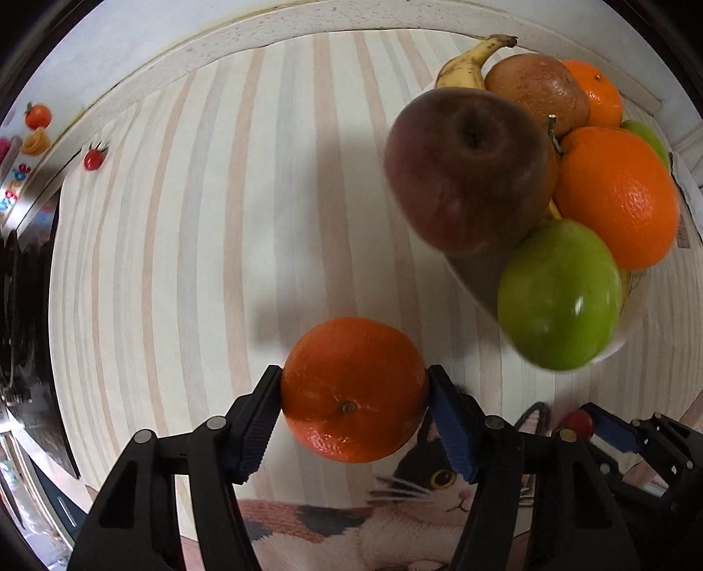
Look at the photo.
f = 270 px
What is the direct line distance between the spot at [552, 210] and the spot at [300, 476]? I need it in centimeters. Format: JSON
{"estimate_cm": 20.1}
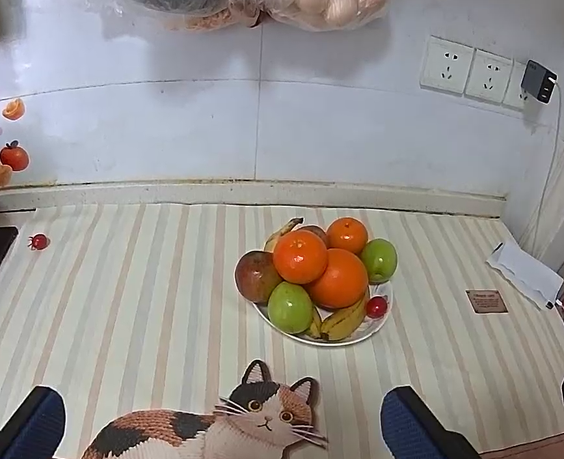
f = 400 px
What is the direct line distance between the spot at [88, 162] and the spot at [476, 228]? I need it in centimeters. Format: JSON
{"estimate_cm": 76.5}
